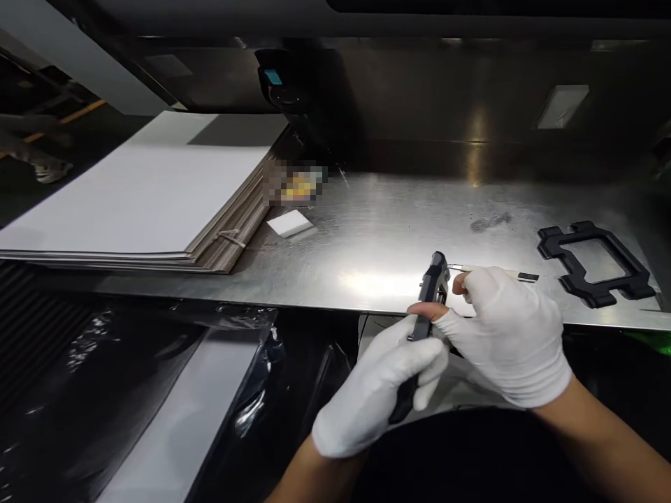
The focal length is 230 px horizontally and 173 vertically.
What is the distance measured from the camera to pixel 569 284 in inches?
9.57

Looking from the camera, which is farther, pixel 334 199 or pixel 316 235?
pixel 334 199

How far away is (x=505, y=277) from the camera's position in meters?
0.150

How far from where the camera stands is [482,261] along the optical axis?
0.321 metres

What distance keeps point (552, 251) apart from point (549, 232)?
5.1 cm

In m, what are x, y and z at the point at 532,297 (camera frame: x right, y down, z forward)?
(0.146, 0.050, 0.137)

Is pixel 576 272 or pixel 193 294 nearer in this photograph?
pixel 576 272

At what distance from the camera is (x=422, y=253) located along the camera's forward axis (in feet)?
1.227

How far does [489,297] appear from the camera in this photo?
0.447 feet

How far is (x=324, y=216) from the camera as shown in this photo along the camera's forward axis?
0.515 meters

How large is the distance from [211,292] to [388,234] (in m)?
0.317

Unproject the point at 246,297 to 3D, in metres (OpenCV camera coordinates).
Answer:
(-0.132, 0.100, 0.471)

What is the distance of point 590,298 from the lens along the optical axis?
221mm

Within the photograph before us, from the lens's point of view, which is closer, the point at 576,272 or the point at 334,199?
the point at 576,272

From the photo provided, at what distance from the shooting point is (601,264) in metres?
0.238

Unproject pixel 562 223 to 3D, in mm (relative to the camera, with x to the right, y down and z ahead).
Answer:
(401, -70, 302)

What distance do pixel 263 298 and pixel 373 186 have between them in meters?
0.357

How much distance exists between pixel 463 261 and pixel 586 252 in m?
0.220

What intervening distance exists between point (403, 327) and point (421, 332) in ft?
0.063

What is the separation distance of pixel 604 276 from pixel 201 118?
3.070 feet

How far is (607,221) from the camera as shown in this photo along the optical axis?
26.3 cm
